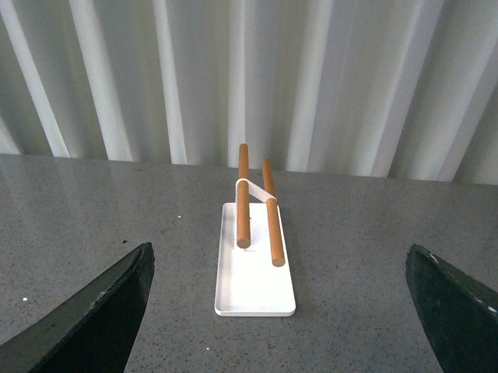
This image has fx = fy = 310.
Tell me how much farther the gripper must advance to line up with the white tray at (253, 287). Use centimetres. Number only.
23

